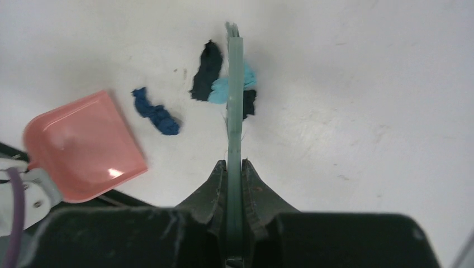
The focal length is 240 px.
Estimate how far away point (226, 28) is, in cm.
35.4
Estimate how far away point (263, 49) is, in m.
0.352
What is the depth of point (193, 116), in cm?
38.4
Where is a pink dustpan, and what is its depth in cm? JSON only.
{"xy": [77, 139], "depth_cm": 42.2}
